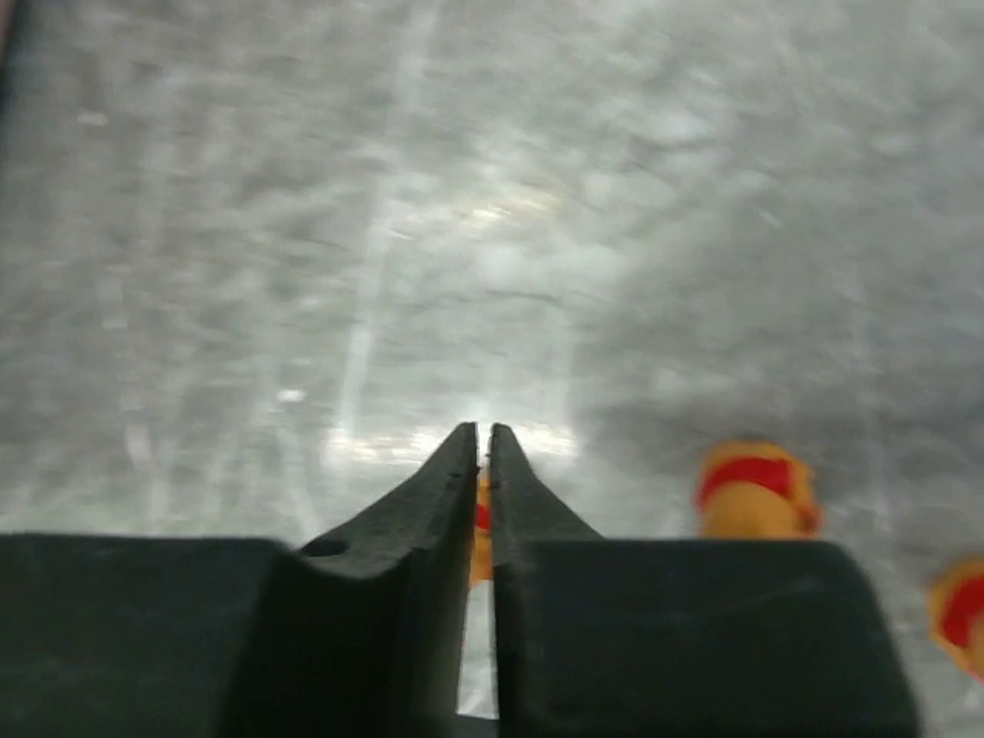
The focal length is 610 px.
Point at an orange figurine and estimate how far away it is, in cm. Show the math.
Pixel: (757, 491)
Edge pixels: (698, 490), (812, 490)
Size in pixels = 812 - 698 = 114 px
Physical size: about 3.0 cm
Distance = focal length * physical size / size in pixels = 610 * 3.0 / 114 = 16.1 cm
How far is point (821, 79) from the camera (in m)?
0.168
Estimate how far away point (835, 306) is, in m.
0.176
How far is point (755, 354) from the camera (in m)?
0.185
